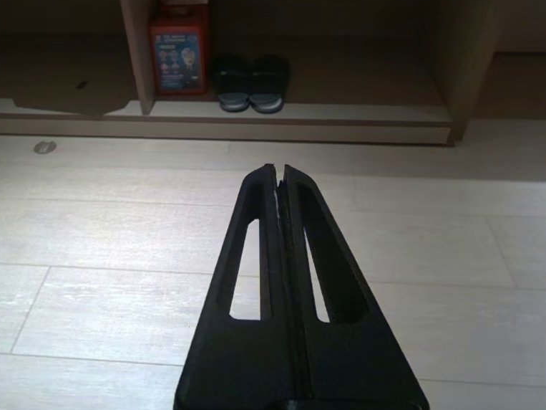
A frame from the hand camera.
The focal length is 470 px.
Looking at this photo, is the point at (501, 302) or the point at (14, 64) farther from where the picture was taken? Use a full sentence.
Of the point at (501, 302) and the point at (14, 64), the more distant from the viewpoint is the point at (14, 64).
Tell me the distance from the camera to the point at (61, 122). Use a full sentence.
The z-distance from the camera to the point at (61, 122) is 1.20 metres.
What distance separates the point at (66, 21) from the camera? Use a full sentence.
From where the picture was taken, the point at (66, 21) is about 1.52 metres away.
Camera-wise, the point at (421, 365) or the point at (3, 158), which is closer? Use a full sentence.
The point at (421, 365) and the point at (3, 158) differ in depth, and the closer of them is the point at (421, 365).
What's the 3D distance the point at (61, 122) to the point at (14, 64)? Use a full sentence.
The real-world distance between the point at (61, 122) and the point at (14, 64) is approximately 0.35 metres.
